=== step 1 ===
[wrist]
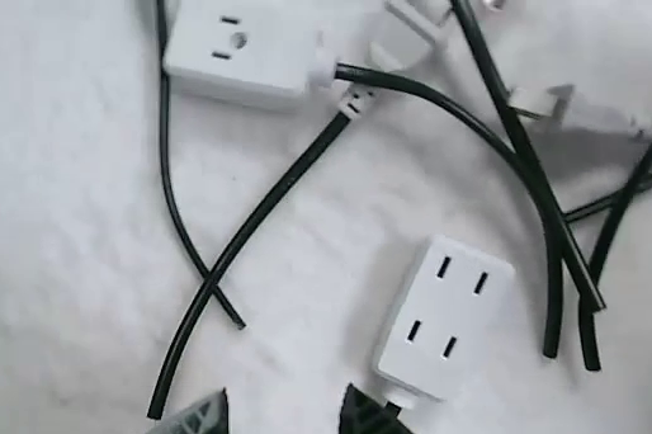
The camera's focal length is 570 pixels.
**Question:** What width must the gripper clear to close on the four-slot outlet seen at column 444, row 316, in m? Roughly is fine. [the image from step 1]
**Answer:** 0.03

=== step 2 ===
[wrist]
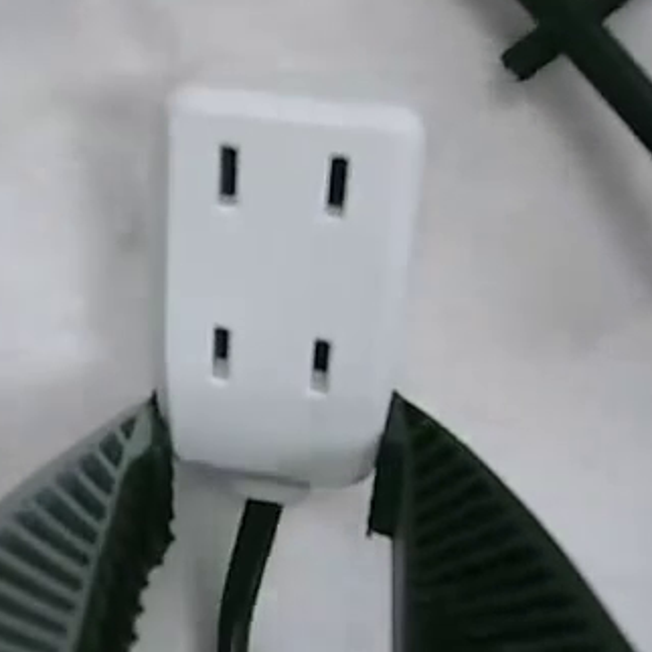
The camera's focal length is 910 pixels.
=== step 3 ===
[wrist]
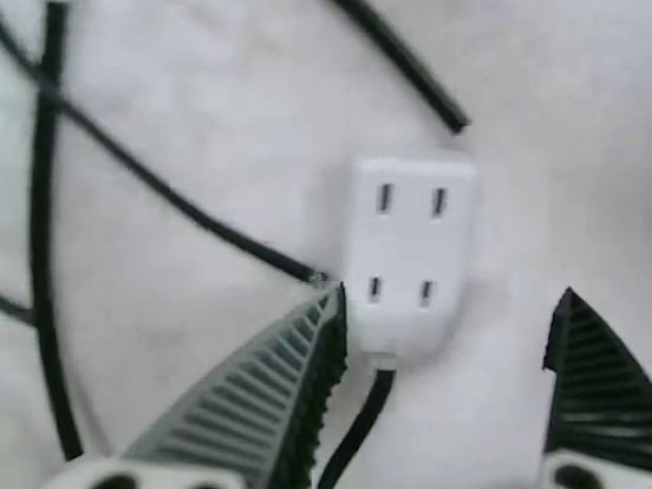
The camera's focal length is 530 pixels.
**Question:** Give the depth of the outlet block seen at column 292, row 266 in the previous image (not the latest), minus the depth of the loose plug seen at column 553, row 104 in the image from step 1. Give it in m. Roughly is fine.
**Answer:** -0.08

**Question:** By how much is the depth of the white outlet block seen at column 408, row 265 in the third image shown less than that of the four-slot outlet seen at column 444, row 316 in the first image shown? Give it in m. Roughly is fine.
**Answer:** 0.06

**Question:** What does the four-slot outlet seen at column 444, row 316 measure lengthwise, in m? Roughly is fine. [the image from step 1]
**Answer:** 0.05

